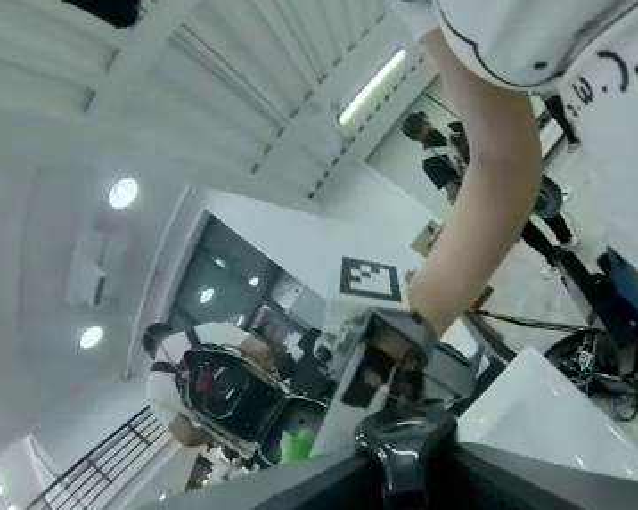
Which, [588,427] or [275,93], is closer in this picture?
[588,427]

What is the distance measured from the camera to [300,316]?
5545 millimetres

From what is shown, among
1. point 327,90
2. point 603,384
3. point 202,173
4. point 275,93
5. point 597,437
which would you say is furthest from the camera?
point 327,90

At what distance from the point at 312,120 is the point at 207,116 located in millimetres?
1399

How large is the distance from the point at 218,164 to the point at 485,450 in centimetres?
260.7

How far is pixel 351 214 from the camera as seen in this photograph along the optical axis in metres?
4.914

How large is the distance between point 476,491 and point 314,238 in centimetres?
505.2

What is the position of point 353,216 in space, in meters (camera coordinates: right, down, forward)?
(0.601, -0.696, 4.905)

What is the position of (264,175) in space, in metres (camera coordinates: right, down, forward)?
(-0.642, -0.918, 3.277)

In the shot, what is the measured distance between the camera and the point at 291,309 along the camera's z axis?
18.313 ft

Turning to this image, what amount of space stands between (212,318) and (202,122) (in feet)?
15.475

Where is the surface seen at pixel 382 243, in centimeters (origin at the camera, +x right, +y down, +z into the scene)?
(111.3, -23.1, 480.2)

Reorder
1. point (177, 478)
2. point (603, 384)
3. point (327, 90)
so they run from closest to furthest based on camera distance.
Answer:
point (603, 384) → point (327, 90) → point (177, 478)

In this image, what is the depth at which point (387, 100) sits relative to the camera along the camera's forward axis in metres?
4.695

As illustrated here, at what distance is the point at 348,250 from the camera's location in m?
4.946

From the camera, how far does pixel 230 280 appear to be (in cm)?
580.3

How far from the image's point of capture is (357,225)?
16.060 feet

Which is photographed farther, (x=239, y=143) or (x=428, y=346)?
(x=239, y=143)

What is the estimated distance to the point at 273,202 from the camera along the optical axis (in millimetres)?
3421

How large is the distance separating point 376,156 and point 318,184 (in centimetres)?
118.0

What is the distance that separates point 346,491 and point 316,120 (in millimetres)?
3595

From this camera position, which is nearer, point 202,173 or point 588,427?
point 588,427

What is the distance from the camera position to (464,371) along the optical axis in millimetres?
183
